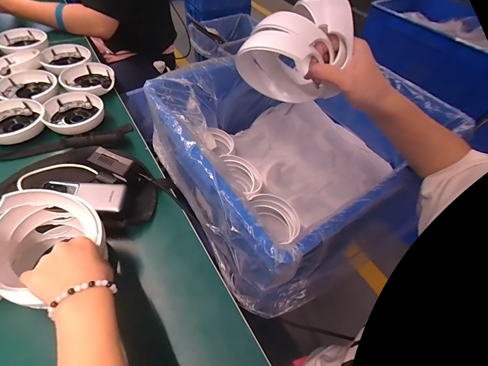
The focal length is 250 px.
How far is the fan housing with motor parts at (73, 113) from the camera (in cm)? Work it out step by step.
Endpoints: (44, 113), (104, 113)
Physical size: about 13.0 cm
Size in the image = 104 - 44 = 60 px
Distance from the camera = focal length * physical size / size in the image = 250 * 13.0 / 60 = 54.2 cm
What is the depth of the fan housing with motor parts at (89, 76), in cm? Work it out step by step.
Endpoints: (60, 74), (115, 82)
Physical size: about 13.6 cm
Size in the image = sqrt((115 - 60)^2 + (82 - 74)^2) = 56 px
Distance from the camera = focal length * physical size / size in the image = 250 * 13.6 / 56 = 60.7 cm
